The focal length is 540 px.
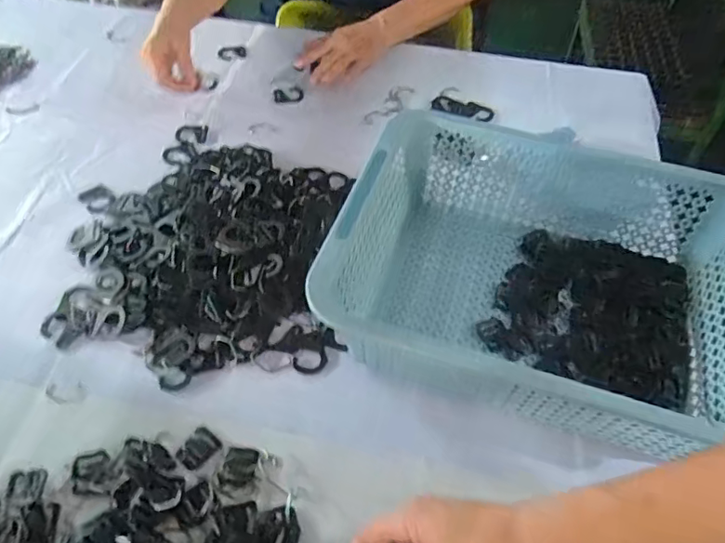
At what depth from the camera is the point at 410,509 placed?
1.148ft

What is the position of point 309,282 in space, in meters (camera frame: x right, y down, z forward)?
(-0.043, 0.009, 0.441)

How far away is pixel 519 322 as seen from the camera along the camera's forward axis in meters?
0.564

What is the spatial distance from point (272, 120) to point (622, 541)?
644mm

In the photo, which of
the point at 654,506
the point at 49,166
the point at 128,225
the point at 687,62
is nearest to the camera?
the point at 654,506

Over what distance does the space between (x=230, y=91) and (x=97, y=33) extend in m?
0.308

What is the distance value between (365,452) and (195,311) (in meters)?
0.226

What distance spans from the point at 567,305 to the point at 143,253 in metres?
0.465

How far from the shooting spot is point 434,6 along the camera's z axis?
89.9 cm

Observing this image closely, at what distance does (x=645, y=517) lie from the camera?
0.306 m

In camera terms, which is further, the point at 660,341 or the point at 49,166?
the point at 49,166

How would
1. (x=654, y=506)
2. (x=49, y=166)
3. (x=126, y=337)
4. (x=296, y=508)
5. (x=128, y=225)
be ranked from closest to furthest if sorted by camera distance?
(x=654, y=506), (x=296, y=508), (x=126, y=337), (x=128, y=225), (x=49, y=166)

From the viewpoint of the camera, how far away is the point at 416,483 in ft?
1.542

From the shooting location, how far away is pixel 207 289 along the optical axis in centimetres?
56.6

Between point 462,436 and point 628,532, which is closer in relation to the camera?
point 628,532

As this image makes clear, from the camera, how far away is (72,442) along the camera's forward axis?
0.486 metres

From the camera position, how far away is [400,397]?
1.665 ft

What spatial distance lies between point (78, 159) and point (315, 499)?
1.798ft

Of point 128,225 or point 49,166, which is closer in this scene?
point 128,225

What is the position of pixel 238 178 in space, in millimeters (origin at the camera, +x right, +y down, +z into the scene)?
(-153, -114, 664)

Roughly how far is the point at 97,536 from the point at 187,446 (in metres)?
0.095

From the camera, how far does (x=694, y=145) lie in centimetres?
150.5

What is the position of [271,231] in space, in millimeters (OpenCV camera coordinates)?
(-102, -44, 605)
